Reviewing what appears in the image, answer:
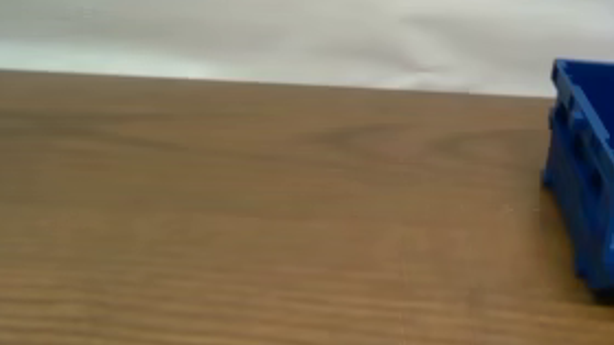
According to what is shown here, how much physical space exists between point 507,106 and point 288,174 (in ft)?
0.709

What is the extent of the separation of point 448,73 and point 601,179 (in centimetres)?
25.6

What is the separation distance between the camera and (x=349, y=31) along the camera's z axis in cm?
60.0

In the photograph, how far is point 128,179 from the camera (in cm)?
49.3

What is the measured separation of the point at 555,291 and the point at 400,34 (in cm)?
28.4

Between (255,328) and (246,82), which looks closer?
(255,328)

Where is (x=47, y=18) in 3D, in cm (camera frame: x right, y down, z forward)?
(-22.0, -13.1, 63.9)

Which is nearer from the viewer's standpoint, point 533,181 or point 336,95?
point 533,181

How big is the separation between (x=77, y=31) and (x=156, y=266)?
31.0cm

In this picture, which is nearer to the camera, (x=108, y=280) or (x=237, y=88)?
(x=108, y=280)

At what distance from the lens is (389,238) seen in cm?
43.1

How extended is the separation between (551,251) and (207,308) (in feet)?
0.672

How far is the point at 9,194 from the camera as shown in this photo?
0.476 metres

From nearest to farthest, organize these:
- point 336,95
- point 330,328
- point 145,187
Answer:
point 330,328 < point 145,187 < point 336,95

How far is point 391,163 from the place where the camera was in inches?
20.12

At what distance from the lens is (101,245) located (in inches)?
16.81

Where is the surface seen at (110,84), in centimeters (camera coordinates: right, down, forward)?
(-16.5, -7.4, 63.0)

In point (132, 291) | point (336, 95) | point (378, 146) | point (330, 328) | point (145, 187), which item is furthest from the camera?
point (336, 95)

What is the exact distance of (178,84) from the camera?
0.632 metres

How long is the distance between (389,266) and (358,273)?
19 millimetres

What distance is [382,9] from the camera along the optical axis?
23.10 inches

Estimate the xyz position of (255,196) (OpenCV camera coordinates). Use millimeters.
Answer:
(-32, 16, 473)

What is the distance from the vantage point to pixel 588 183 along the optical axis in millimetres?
386
